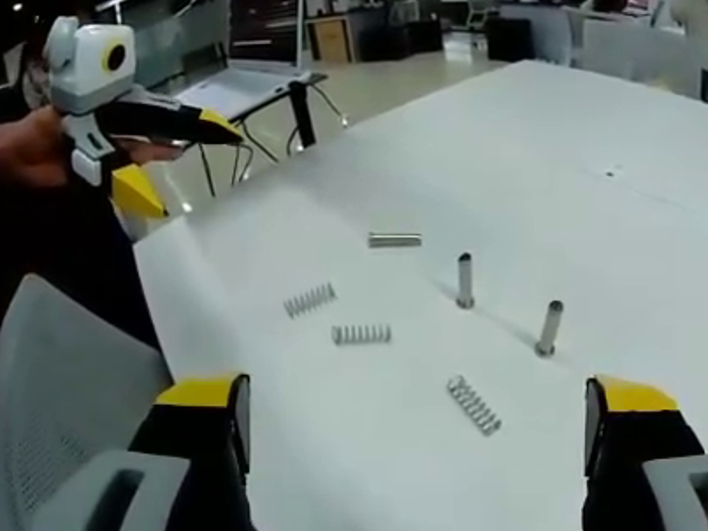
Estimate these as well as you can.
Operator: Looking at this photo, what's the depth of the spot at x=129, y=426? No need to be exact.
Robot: around 0.26 m
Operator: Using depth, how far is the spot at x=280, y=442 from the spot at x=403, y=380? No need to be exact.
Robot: around 0.11 m
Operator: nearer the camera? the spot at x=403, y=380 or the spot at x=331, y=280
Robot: the spot at x=403, y=380
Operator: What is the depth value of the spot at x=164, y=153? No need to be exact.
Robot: around 0.31 m
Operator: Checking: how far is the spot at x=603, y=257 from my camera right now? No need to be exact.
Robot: around 0.32 m
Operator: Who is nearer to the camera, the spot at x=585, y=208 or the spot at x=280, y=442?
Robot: the spot at x=280, y=442
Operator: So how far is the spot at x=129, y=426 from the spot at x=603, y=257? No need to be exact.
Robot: around 0.49 m
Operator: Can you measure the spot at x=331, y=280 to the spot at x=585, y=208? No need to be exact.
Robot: around 0.32 m
